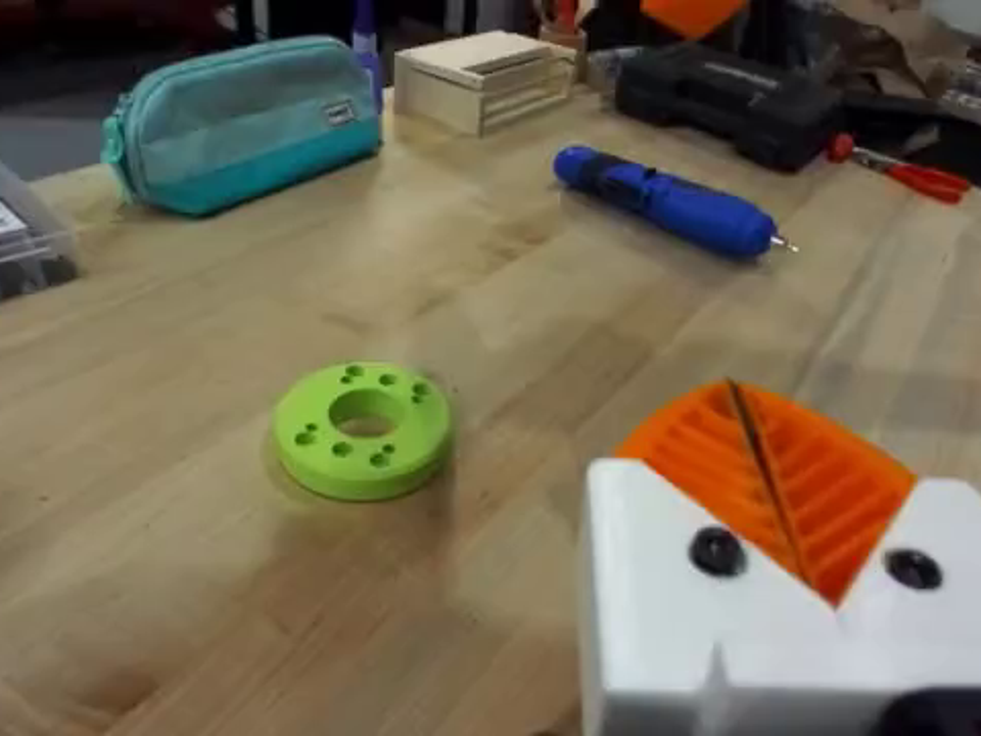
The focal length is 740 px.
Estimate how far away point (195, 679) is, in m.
0.283
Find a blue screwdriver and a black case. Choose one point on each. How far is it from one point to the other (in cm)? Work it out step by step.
Blue screwdriver: pixel (671, 201), depth ~ 62.8 cm
Black case: pixel (742, 93), depth ~ 80.8 cm
Gap in the image plane ~ 19.2 cm
Depth gap = 80.8 - 62.8 = 18.0 cm
Straight-line distance = sqrt(gap in the image plane**2 + depth gap**2) = sqrt(19.2**2 + 18.0**2) = 26.3 cm
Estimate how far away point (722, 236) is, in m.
0.611
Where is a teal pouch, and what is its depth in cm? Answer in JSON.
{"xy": [240, 123], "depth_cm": 56.5}
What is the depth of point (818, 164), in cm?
84.6
